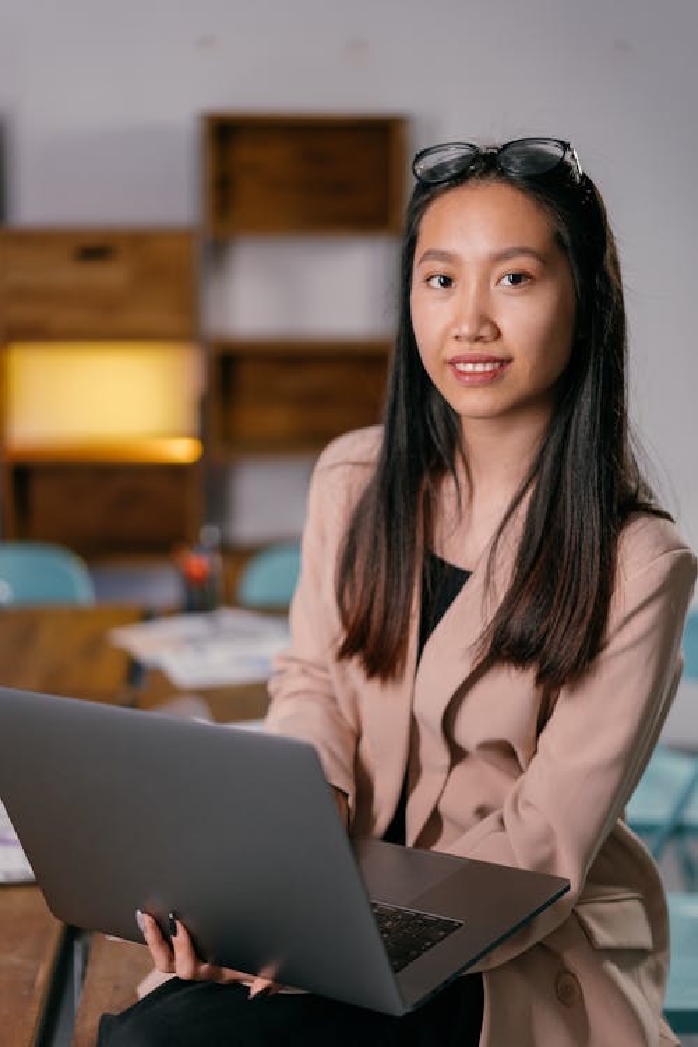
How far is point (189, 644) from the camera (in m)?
2.539
